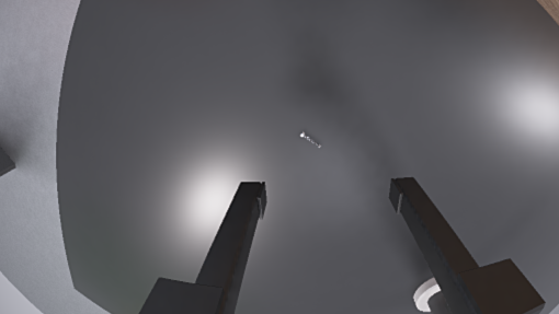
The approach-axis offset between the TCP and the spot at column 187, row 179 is 17 centimeters.
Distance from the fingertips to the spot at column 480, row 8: 29 centimeters.
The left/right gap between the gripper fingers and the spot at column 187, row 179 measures 17 centimeters to the left.
